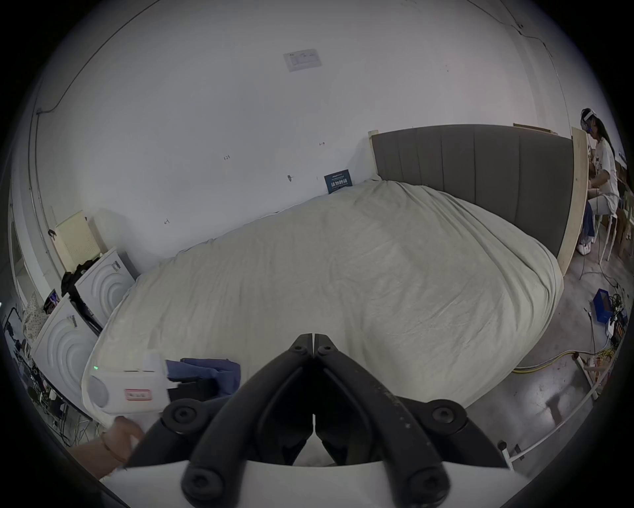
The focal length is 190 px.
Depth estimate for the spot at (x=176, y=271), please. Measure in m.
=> 0.84m
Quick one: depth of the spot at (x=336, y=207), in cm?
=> 86cm
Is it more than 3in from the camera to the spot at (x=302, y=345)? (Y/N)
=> Y
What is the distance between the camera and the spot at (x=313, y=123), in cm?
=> 101cm
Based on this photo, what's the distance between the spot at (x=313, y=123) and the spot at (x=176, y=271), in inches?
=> 47in
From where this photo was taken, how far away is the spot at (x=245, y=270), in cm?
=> 62cm
